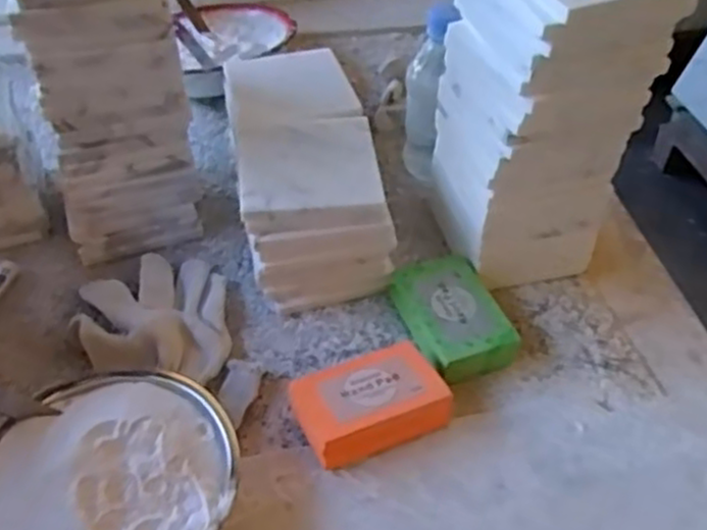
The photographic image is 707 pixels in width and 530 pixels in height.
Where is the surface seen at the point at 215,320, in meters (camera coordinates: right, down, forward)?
(-0.105, 0.042, 0.573)

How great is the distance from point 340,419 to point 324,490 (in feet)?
0.151

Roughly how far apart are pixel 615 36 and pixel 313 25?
0.513 metres

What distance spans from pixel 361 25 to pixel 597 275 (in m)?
0.438

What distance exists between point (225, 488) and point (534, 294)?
30.0cm

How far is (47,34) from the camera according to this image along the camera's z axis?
0.504m

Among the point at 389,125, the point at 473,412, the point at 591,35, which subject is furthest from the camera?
the point at 389,125

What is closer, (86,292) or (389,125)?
(86,292)

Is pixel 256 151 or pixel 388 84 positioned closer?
pixel 256 151

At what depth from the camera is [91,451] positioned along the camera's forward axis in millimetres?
432

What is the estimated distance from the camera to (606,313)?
23.64 inches

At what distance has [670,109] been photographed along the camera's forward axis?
1.942 m

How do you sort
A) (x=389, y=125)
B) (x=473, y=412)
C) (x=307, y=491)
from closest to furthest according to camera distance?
(x=307, y=491) → (x=473, y=412) → (x=389, y=125)

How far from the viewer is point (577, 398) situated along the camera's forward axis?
54.1cm

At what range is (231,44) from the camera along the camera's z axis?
2.574ft

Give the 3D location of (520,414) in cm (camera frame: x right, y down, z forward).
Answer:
(11.6, 10.3, 52.7)

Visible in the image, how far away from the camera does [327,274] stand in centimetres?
58.4

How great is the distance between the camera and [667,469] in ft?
1.610

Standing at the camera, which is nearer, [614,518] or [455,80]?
[614,518]

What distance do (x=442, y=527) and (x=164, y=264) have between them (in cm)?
29.8

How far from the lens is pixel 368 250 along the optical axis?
0.566 metres

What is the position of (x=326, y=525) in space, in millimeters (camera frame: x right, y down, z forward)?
(-16, 160, 464)

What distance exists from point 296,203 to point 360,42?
398mm
